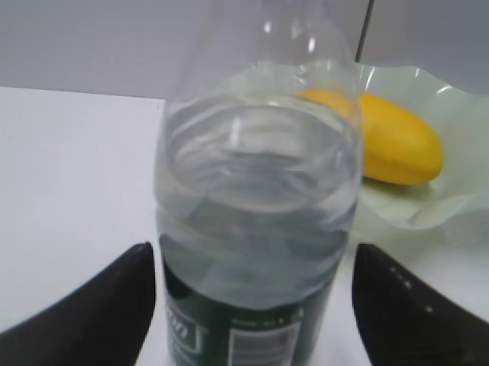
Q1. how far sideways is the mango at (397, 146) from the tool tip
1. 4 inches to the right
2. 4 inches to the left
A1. 1.

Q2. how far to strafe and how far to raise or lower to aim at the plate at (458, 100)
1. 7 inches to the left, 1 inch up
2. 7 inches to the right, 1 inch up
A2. 2.

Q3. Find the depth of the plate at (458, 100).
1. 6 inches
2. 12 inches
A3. 2.

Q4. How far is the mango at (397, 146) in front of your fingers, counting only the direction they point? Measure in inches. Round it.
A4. 6 inches.

